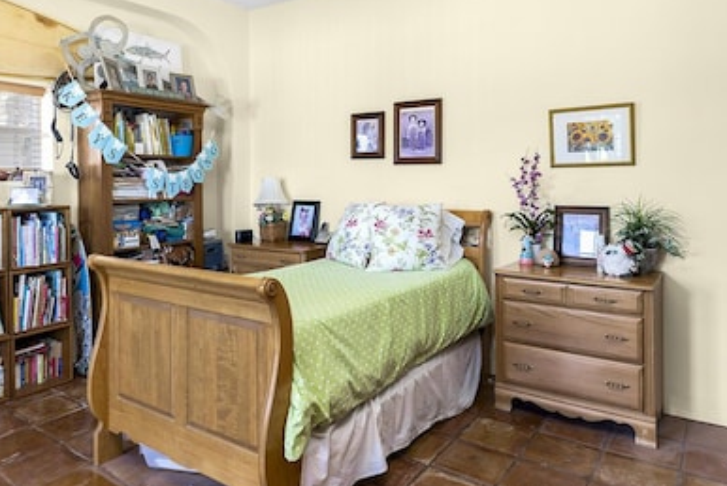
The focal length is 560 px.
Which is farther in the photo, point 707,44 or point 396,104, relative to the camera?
point 396,104

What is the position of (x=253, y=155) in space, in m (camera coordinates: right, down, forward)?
(-0.91, -0.72, 4.50)

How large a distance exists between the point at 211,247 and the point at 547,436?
2602mm

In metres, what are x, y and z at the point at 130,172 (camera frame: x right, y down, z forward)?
(-1.53, -0.46, 3.55)

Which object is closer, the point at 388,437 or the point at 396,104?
the point at 388,437

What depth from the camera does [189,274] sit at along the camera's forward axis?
199cm

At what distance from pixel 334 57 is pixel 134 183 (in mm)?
1667

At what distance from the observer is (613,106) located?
3.11 metres

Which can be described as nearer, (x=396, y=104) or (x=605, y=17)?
(x=605, y=17)

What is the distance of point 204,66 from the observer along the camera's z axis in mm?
4202

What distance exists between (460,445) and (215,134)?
287 centimetres

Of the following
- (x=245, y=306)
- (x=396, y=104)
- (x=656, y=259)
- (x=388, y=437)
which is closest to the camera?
(x=245, y=306)

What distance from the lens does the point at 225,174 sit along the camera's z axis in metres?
4.42

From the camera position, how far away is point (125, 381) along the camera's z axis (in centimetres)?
234

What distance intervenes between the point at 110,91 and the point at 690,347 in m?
3.50

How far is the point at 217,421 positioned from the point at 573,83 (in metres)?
2.57

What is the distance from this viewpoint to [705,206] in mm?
2943

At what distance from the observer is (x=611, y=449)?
108 inches

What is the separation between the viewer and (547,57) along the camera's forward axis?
327 centimetres

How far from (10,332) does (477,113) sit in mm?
2986

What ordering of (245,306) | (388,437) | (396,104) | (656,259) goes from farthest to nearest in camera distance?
(396,104) > (656,259) > (388,437) > (245,306)

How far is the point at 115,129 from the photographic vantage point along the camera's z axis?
337 centimetres

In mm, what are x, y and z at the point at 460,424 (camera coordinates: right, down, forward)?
(478, 914, 2980)
